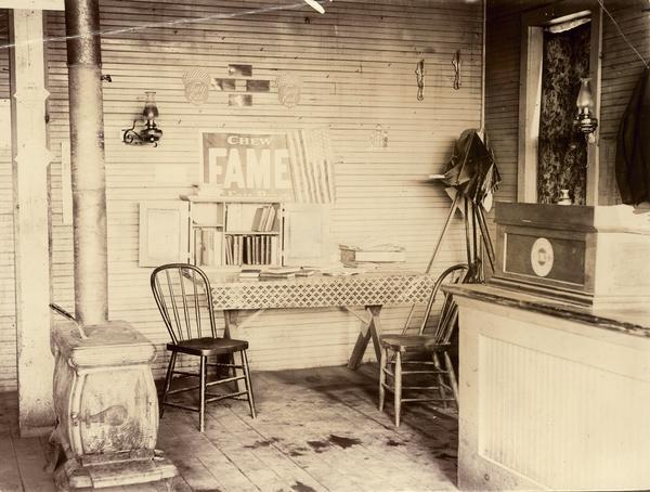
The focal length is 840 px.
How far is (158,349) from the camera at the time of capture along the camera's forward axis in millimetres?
7020

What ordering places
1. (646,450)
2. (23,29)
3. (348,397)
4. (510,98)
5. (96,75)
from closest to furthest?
(646,450)
(96,75)
(23,29)
(348,397)
(510,98)

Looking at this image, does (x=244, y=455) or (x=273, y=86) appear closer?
(x=244, y=455)

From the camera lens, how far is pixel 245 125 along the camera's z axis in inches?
282

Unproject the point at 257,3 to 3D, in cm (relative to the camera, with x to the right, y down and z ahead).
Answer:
(-58, -208, 718)

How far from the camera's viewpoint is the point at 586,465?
3309 mm

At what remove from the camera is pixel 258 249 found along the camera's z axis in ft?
23.2

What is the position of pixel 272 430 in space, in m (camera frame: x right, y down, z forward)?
(-0.34, 1.20, 5.45)

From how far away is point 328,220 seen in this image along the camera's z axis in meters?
7.38

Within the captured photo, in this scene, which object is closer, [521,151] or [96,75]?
[96,75]

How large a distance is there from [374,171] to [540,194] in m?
1.48

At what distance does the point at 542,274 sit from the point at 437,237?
411cm

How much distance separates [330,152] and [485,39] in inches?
75.0

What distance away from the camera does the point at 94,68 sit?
14.0 ft

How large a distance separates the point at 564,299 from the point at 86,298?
242 cm

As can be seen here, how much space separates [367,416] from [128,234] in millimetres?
2572

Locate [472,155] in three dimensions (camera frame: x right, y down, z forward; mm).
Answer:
(1311, -802, 7418)

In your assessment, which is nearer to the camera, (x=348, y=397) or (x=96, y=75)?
(x=96, y=75)

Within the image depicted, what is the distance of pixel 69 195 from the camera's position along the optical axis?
21.8 ft

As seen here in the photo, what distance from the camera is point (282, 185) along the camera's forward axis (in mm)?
7273

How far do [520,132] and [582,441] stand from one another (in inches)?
178

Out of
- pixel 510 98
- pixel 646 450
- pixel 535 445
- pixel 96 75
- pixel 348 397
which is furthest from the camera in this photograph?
pixel 510 98

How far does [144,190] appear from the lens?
6.93m
